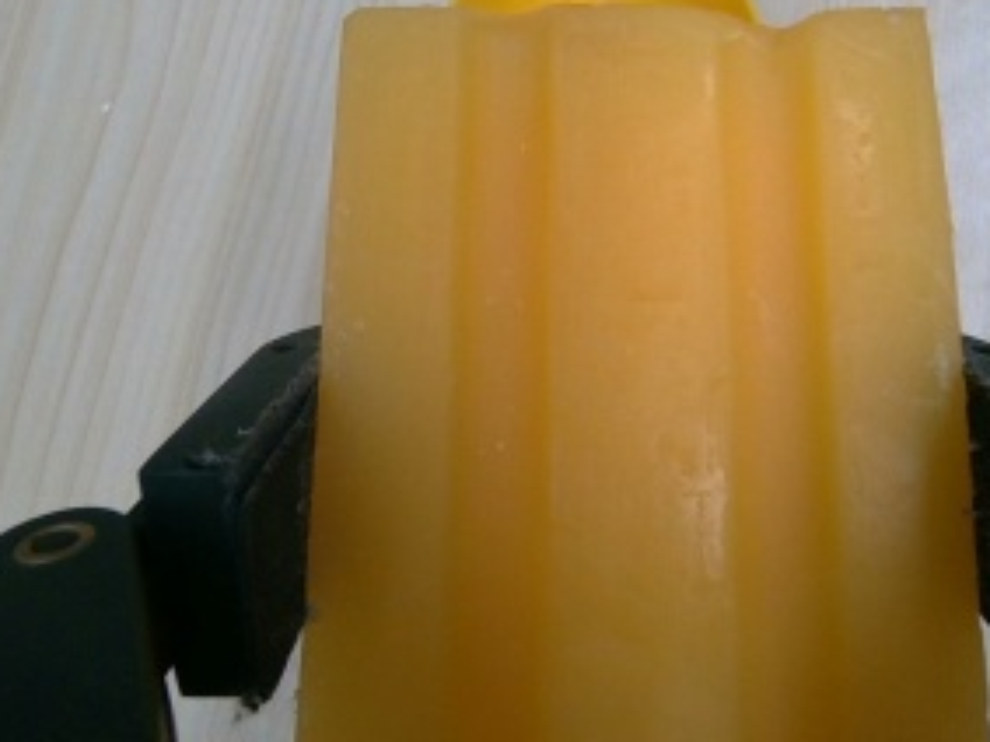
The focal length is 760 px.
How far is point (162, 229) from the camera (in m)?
0.226
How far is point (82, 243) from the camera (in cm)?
22.8
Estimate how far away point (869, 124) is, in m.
0.081
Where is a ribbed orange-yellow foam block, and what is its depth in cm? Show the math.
Position in the image: (641, 537)
Opposite edges: (323, 374), (956, 374)
Span in the image = 956 - 323 = 633 px
True span ~ 6.5 cm
Distance = focal length * true span / span in the image = 760 * 6.5 / 633 = 7.8 cm
